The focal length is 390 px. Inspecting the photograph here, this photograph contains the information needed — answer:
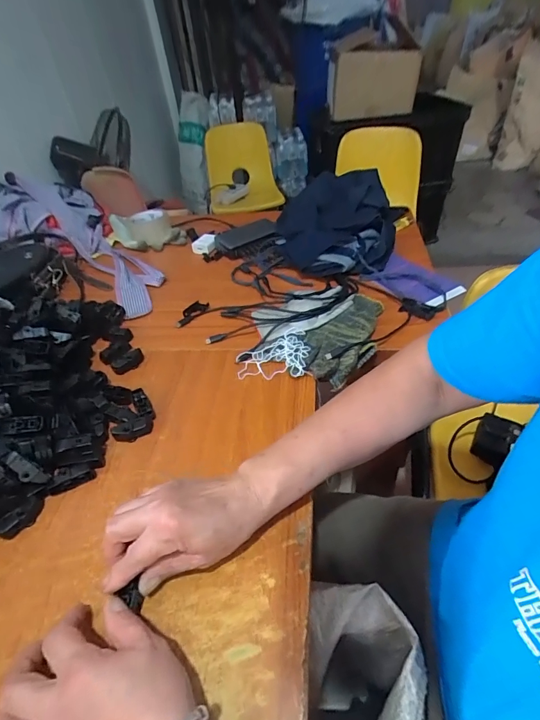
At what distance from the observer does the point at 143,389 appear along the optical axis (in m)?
0.528

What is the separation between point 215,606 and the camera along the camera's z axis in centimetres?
33.5

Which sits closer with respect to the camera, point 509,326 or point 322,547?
point 509,326

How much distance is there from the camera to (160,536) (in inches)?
12.44

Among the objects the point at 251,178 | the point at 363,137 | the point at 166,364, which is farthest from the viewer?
the point at 251,178

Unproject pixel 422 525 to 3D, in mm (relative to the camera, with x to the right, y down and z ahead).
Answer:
(176, 191, 454)

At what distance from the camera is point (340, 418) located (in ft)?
1.266

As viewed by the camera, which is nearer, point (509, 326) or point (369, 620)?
point (509, 326)

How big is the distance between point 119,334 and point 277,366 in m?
0.253

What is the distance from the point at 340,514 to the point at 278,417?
141mm

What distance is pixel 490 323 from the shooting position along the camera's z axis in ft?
1.028

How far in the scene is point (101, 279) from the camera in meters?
0.763

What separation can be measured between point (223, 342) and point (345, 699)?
0.555 metres

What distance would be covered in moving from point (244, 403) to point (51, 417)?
0.227 meters

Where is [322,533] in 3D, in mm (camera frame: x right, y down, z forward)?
(62, 203, 461)

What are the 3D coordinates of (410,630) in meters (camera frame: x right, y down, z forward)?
(0.123, 0.236, 0.345)

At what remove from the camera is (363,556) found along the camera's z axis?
434mm

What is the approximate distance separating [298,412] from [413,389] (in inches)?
6.00

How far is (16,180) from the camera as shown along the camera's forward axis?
869 mm

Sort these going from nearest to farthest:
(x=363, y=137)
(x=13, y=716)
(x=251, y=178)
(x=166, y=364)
(x=13, y=716), (x=166, y=364), (x=363, y=137), (x=251, y=178)

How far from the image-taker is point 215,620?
32.7cm

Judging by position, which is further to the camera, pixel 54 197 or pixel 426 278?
pixel 54 197

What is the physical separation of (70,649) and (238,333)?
1.365 ft
